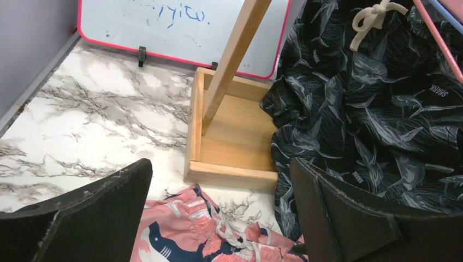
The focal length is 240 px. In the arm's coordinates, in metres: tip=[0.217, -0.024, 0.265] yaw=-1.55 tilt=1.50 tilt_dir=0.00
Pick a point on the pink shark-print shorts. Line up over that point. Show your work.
Pink shark-print shorts: at (185, 233)
Going straight down, the gripper lands at: (174, 233)
Gap right in the image ≈ 0.016 m
Gap up in the image ≈ 0.004 m
Image right, in the arm's axes = (cos(yaw), sin(yaw)) = (cos(-1.55), sin(-1.55)) = (0.021, -1.000)
Image up, in the arm's axes = (-sin(yaw), cos(yaw)) = (1.000, 0.021)
Move = gap right * image right + gap up * image up = 0.016 * (0.021, -1.000) + 0.004 * (1.000, 0.021) = (0.004, -0.016) m
Target = tip + move = (0.217, -0.024) + (0.004, -0.016) = (0.221, -0.040) m
Length of the move = sqrt(0.004^2 + (-0.016)^2) = 0.016 m
Lined up to begin with (within 0.02 m)? 0.016 < 0.02, so yes
